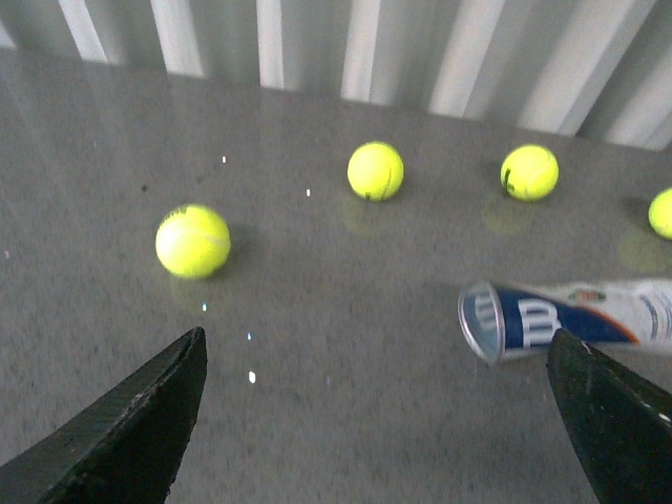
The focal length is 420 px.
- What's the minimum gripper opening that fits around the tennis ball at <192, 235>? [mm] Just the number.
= 66
